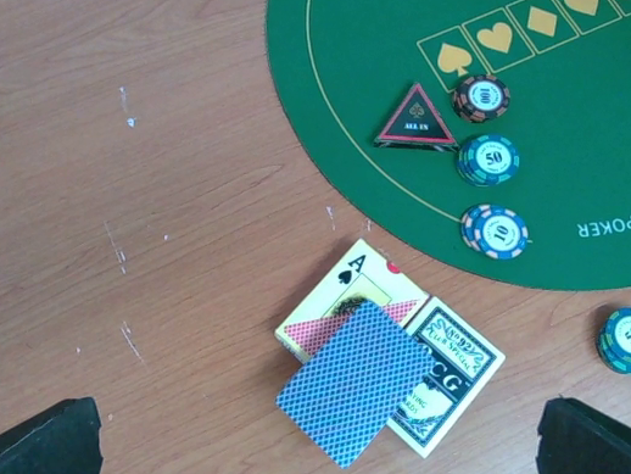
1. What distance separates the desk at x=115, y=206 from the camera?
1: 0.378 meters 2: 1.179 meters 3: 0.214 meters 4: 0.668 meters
1
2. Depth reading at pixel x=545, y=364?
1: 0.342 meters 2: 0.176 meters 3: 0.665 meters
1
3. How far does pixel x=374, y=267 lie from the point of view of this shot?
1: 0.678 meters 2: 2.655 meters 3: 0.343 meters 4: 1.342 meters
3
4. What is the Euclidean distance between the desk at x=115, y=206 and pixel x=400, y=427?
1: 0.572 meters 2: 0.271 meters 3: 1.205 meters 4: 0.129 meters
2
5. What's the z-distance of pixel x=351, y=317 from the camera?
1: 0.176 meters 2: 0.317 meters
2
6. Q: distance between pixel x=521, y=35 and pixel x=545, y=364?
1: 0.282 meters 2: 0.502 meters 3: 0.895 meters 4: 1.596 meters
1
